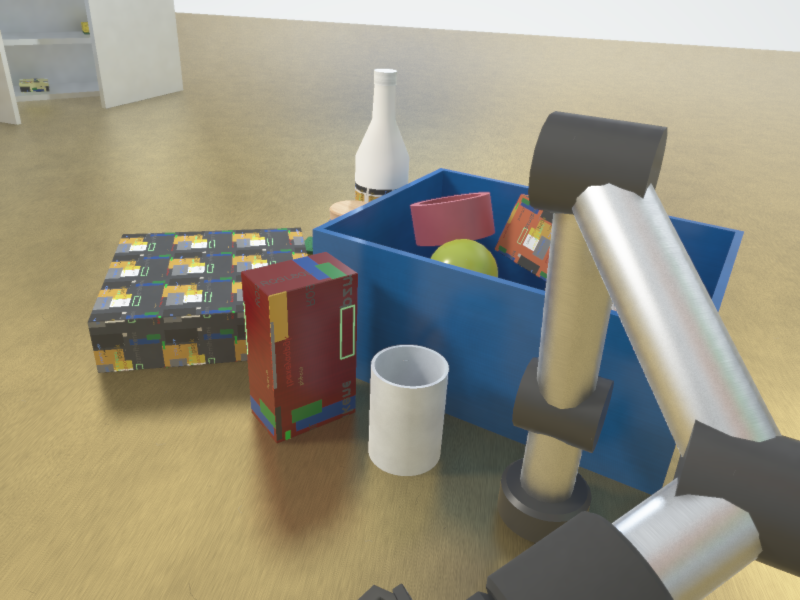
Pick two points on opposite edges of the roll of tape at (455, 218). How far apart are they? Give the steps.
Actual size ≈ 9.4 cm
Opposite edges: (413, 225), (492, 213)
Apparent size = √((492 − 413)² + (225 − 213)²) = 80 px
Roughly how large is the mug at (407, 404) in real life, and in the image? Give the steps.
Actual size ≈ 12.2 cm
Opposite edges: (405, 475), (410, 345)
Apparent size = √((410 − 405)² + (475 − 345)²) = 130 px
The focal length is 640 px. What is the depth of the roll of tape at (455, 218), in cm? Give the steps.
Distance = focal length × actual size ÷ apparent size = 640 × 9.4 ÷ 80 = 75.2 cm
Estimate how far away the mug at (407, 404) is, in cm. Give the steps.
Distance = focal length × actual size ÷ apparent size = 640 × 12.2 ÷ 130 = 60.1 cm
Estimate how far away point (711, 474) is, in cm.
28.4
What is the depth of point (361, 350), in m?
0.720
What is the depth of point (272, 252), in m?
0.879
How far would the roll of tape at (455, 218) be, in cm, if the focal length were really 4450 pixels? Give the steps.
Distance = focal length × actual size ÷ apparent size = 4450 × 9.4 ÷ 80 = 522.9 cm
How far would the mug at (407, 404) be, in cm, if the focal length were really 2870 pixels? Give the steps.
Distance = focal length × actual size ÷ apparent size = 2870 × 12.2 ÷ 130 = 269.3 cm
